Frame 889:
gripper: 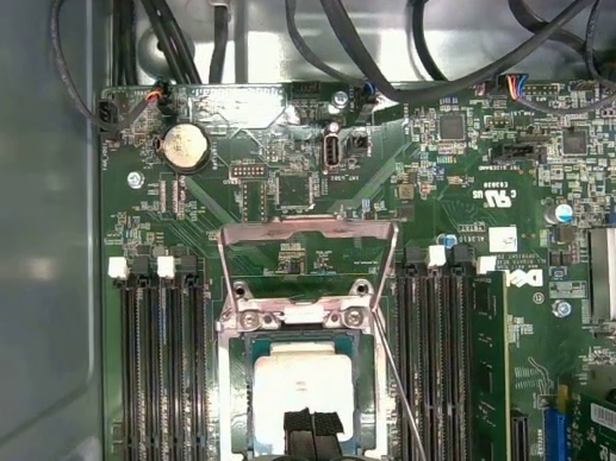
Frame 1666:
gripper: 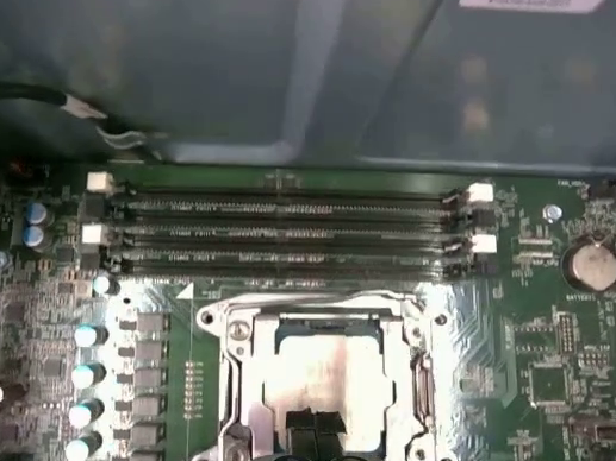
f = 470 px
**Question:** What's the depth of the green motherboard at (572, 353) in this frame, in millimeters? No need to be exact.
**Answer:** 200mm

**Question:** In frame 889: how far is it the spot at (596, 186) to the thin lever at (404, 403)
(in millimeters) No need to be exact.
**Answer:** 137mm

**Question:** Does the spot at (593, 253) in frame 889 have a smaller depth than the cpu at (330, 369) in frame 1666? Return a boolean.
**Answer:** false

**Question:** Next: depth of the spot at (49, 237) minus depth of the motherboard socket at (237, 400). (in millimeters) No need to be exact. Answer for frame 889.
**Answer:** -40mm

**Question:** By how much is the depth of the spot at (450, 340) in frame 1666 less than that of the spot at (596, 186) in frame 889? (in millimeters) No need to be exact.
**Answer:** 33mm

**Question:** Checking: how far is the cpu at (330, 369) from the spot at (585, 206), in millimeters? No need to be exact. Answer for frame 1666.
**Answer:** 136mm

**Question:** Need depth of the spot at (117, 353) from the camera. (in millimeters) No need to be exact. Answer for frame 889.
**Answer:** 208mm

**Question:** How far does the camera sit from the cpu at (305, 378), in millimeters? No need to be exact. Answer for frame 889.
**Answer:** 206mm

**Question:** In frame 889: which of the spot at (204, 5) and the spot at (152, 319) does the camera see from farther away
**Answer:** the spot at (204, 5)

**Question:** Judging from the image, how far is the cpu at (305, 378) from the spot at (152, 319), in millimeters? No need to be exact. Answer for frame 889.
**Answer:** 74mm

